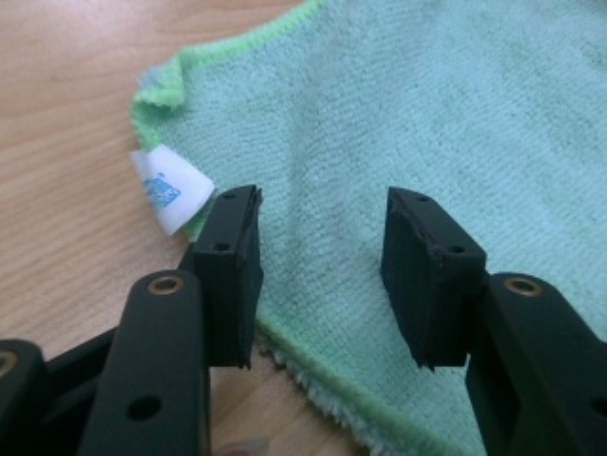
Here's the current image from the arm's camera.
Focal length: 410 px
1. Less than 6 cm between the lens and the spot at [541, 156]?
No.
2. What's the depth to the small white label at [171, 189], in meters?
It's about 0.097 m away.
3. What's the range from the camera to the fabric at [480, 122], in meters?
0.130 m, roughly.
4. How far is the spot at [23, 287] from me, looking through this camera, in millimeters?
That's 101 mm.
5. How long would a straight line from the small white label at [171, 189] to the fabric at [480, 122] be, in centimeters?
Estimated: 9.6 cm.
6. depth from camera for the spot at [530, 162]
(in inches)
4.9 in, roughly.
